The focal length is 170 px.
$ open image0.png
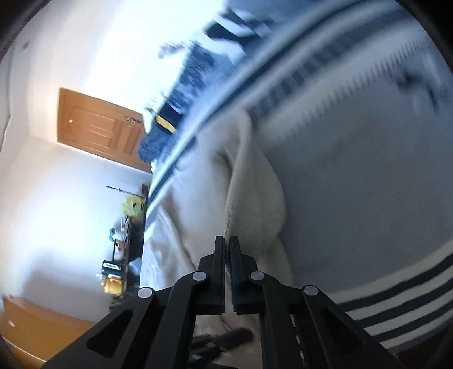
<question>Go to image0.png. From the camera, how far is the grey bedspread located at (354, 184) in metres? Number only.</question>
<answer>0.16</answer>
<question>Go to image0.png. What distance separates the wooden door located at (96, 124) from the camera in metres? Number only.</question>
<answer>1.65</answer>
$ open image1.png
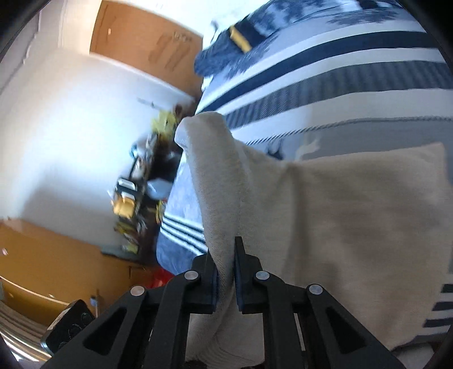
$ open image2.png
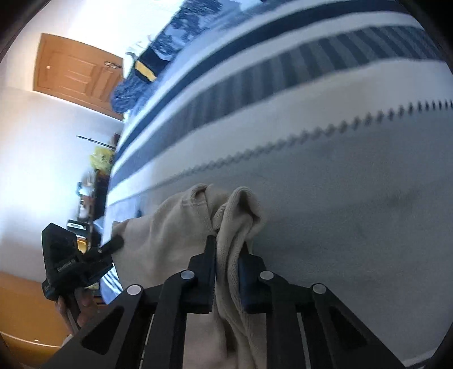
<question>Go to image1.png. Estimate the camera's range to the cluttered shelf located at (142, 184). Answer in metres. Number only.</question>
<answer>1.40</answer>
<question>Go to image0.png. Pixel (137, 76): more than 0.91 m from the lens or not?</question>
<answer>yep</answer>
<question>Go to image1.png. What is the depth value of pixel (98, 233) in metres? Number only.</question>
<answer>1.51</answer>
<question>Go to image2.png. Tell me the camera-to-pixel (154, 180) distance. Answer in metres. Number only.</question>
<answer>0.33</answer>
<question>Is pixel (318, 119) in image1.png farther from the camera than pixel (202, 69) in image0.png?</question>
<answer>nope</answer>
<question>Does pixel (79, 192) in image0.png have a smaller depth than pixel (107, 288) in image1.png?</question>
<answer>nope</answer>
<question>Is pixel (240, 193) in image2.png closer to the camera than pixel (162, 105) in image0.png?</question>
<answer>yep</answer>
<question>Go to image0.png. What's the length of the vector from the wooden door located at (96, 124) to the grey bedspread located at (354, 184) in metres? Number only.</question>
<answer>2.49</answer>
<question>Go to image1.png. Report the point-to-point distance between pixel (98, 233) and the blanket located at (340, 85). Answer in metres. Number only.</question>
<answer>2.16</answer>
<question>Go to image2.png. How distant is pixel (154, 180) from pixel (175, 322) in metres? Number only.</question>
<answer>0.32</answer>
